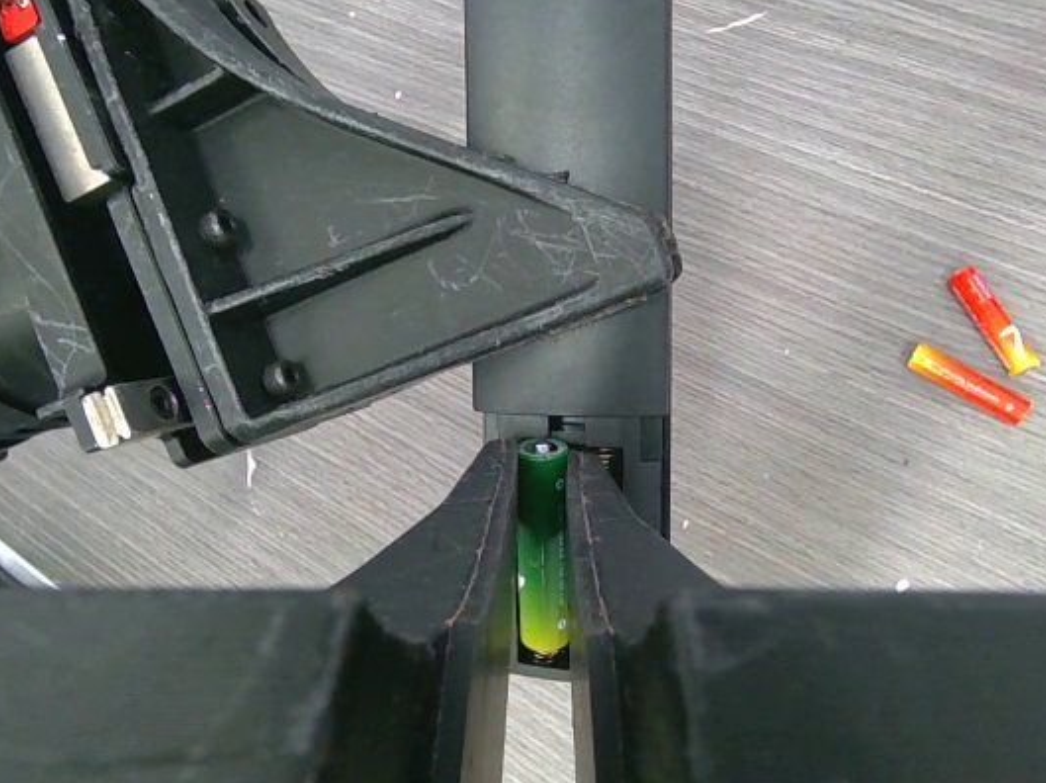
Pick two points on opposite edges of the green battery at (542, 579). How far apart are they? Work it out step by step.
Real size ≈ 4.1 cm
Endpoints: (542, 439), (542, 657)
Size in the image = 657 - 439 = 218 px
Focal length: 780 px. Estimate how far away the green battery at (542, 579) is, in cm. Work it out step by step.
Depth = focal length × real size / size in the image = 780 × 4.1 / 218 = 14.7 cm
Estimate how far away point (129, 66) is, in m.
0.133
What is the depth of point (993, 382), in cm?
27.4
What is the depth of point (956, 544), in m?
0.275
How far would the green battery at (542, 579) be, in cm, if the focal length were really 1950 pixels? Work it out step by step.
Depth = focal length × real size / size in the image = 1950 × 4.1 / 218 = 36.7 cm
